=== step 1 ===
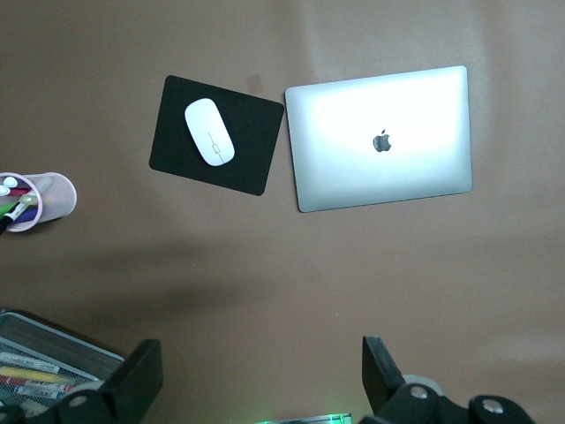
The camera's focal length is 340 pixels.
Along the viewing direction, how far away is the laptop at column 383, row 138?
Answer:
22.8in.
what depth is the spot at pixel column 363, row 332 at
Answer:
25.2in.
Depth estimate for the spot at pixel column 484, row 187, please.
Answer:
23.4in.
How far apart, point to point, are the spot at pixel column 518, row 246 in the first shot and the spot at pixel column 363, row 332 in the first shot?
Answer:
12.6in.
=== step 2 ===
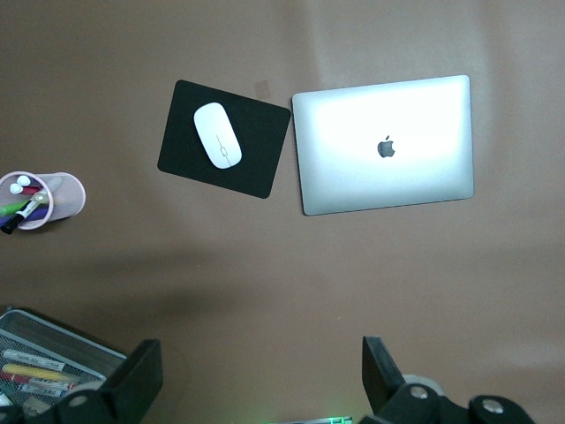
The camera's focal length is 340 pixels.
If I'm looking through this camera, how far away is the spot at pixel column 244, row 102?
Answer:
23.3in.
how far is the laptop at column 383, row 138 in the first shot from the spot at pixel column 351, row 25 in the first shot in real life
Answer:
7.5in.
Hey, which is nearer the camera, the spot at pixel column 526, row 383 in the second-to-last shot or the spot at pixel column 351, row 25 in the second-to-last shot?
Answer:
The spot at pixel column 351, row 25 in the second-to-last shot.
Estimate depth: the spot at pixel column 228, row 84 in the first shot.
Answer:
22.6in.
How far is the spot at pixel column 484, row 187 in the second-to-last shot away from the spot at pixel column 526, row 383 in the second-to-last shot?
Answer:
15.4in.
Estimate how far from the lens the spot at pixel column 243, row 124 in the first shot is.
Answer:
23.0in.
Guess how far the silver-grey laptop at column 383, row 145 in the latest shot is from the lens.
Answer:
23.3in.
